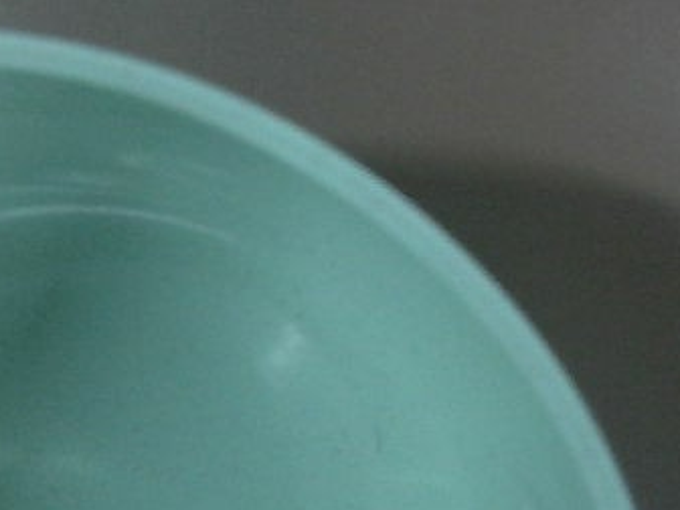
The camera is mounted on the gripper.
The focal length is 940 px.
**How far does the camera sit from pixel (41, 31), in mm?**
160 mm, roughly.

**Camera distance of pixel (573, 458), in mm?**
Somewhere near 161 mm.

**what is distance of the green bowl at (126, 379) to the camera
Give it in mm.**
The depth is 158 mm.

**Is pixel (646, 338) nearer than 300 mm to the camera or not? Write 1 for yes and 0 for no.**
1

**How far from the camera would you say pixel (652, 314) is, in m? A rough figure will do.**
Somewhere near 0.16 m.

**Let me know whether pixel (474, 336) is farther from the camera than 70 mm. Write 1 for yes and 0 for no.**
1

